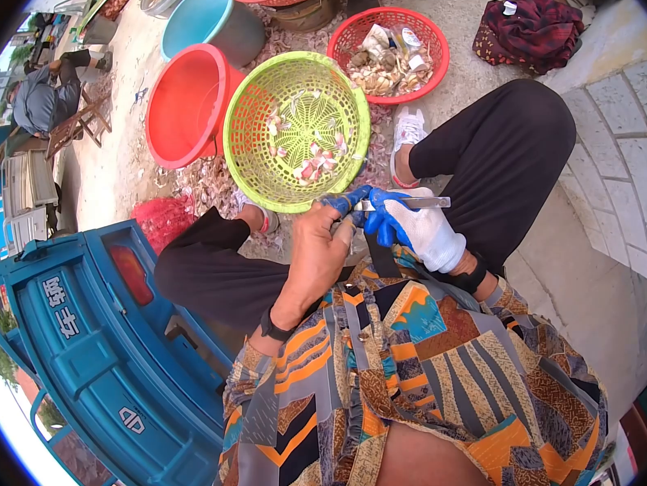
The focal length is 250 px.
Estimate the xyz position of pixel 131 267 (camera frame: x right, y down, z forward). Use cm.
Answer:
(-59.4, 7.9, 61.0)

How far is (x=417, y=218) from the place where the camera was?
270 mm

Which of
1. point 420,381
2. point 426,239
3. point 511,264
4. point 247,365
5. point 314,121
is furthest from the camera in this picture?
point 511,264

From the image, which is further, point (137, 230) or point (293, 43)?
point (293, 43)

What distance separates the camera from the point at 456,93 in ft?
1.934

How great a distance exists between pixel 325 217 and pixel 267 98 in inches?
17.07

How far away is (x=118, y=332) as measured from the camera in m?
0.458

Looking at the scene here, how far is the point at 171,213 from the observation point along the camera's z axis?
99.8cm

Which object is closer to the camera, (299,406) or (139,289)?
(299,406)

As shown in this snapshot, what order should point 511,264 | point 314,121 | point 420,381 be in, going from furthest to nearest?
point 511,264
point 314,121
point 420,381

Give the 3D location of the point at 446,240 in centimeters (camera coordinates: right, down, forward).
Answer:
(14.4, -0.2, 27.0)

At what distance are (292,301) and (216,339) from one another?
50.2 centimetres

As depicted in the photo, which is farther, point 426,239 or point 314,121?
point 314,121

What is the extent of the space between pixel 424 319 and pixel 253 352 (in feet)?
0.813

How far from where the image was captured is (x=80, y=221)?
1439 millimetres

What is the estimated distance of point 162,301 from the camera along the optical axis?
0.648 m

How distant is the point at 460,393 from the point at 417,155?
47.1 cm

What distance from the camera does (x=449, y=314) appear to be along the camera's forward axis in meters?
0.228

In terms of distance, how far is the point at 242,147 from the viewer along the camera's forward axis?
1.865 feet

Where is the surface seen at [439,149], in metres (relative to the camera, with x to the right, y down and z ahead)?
(0.206, -0.167, 0.392)

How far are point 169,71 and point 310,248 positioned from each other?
795 mm

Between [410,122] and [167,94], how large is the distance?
79.5 centimetres

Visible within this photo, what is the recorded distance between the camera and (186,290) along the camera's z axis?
1.495 feet
